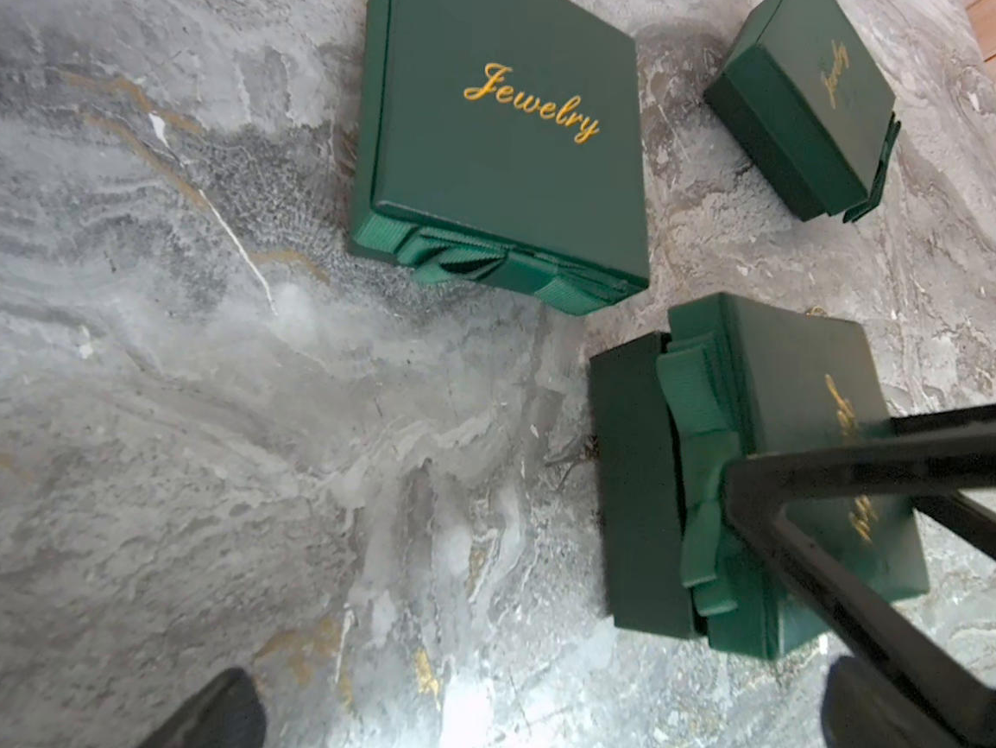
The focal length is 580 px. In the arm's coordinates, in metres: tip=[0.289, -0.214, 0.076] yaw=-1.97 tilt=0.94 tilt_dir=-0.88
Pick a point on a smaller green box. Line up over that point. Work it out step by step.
Smaller green box: pixel (802, 88)
Spot straight below the gripper: (406, 648)
Offset right in the picture ~ 0.146 m
Offset up in the picture ~ 0.200 m
Picture right, in the arm's axes = (cos(yaw), sin(yaw)) = (cos(-1.97), sin(-1.97)) = (-0.389, -0.921)
Picture up, in the arm's axes = (-sin(yaw), cos(yaw)) = (0.921, -0.389)
Move = offset right * picture right + offset up * picture up = 0.146 * (-0.389, -0.921) + 0.200 * (0.921, -0.389) = (0.127, -0.212) m
Target = tip + move = (0.289, -0.214) + (0.127, -0.212) = (0.416, -0.426) m
Distance to move = sqrt(0.127**2 + (-0.212)**2) = 0.247 m
Lined up to begin with (within 0.02 m)? 0.247 >= 0.02, so no
